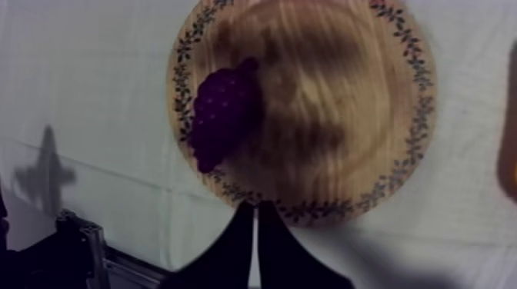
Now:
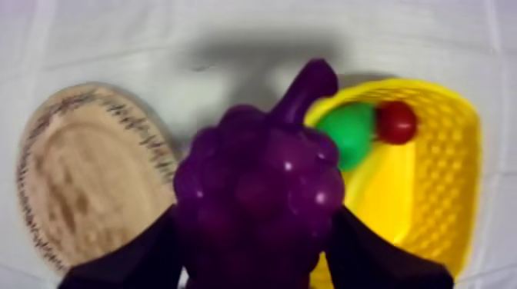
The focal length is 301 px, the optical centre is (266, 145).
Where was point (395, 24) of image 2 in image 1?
out of view
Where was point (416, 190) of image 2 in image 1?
out of view
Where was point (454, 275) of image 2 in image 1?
out of view
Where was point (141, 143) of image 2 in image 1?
[395, 32]
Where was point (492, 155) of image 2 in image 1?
out of view
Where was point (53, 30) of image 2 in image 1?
out of view
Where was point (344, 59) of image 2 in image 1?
out of view
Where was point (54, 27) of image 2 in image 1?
out of view
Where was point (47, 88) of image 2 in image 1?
out of view
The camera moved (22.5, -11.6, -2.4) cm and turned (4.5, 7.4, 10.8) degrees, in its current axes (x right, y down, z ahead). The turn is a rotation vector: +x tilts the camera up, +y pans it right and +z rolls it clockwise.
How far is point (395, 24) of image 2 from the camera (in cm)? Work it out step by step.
Same point in image 1: out of view, so can't triangulate
Depth: about 31.8 cm
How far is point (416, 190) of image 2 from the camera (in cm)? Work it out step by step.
Same point in image 1: out of view, so can't triangulate
Depth: about 32.5 cm
